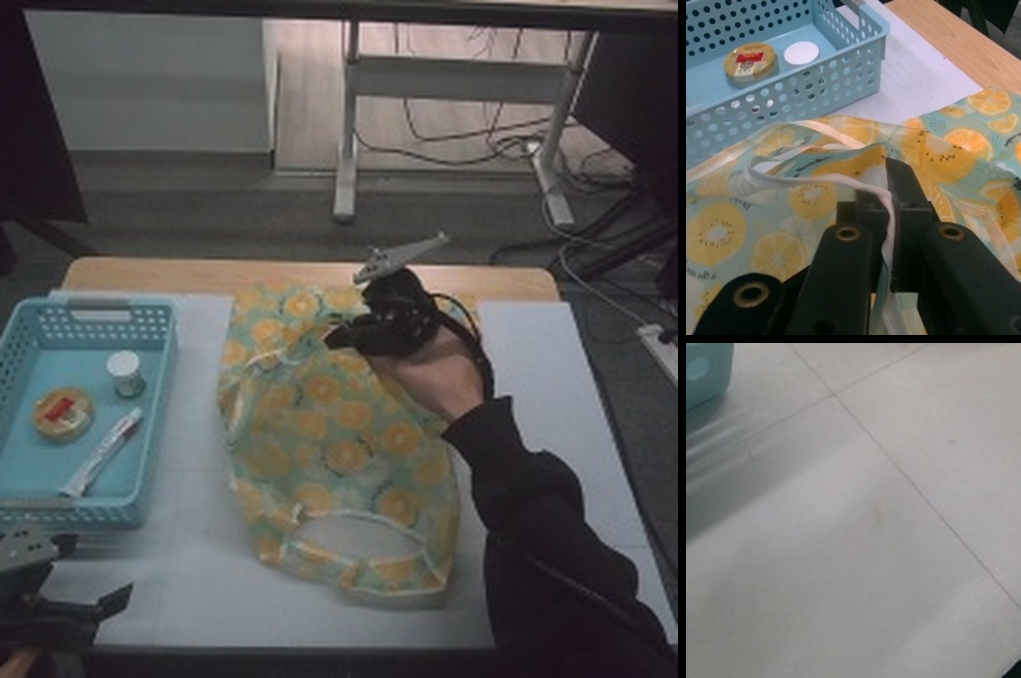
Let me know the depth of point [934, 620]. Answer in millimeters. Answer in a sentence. I'd estimate 145 millimetres.
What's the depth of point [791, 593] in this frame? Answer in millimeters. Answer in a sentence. I'd estimate 137 millimetres.
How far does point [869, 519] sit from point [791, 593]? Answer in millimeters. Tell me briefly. Best guess: 37 millimetres.
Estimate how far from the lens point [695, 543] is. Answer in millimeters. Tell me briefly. Maybe 136 millimetres.
